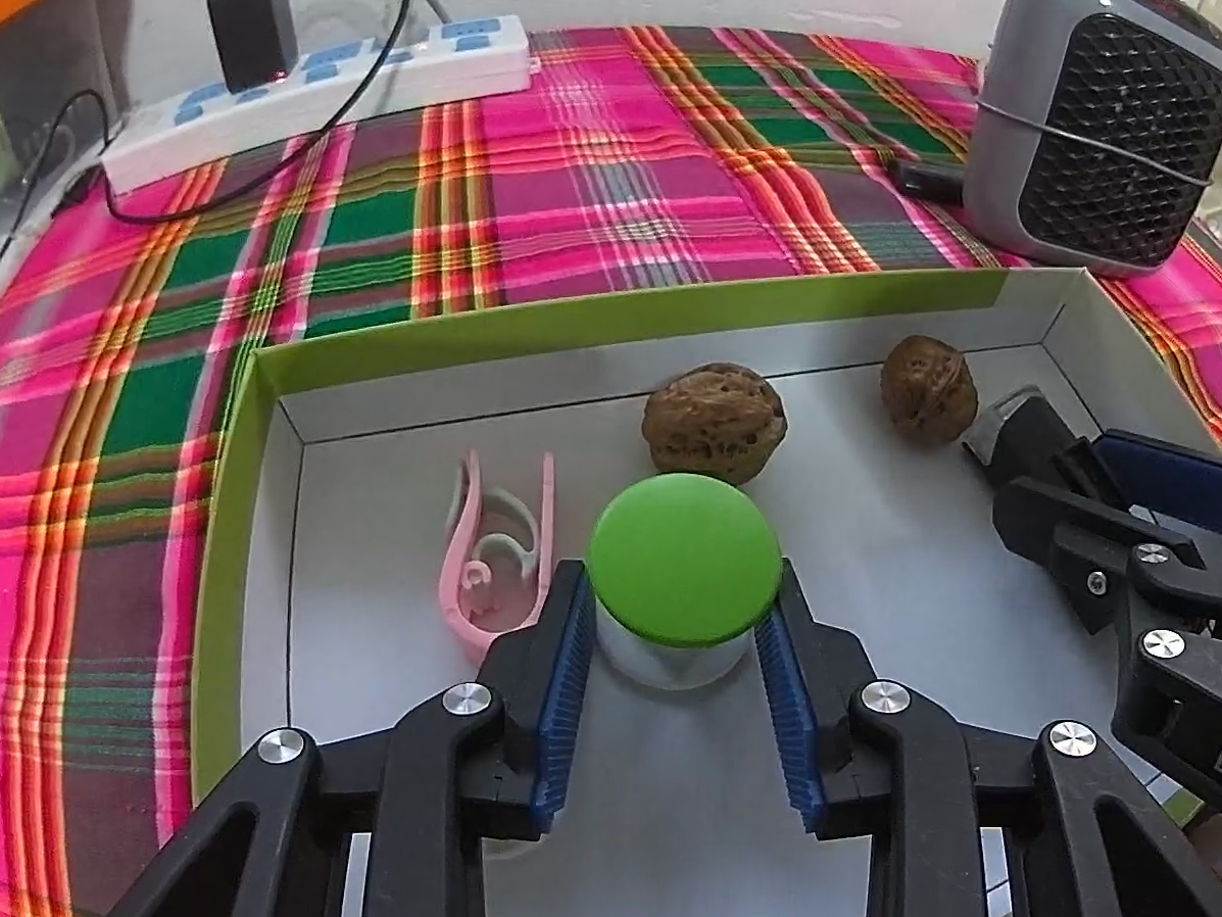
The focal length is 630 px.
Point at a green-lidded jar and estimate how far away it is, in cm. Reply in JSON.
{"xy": [681, 550], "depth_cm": 10.4}
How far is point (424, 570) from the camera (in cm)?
12.8
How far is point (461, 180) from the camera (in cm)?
22.7
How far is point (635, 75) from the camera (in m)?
0.31
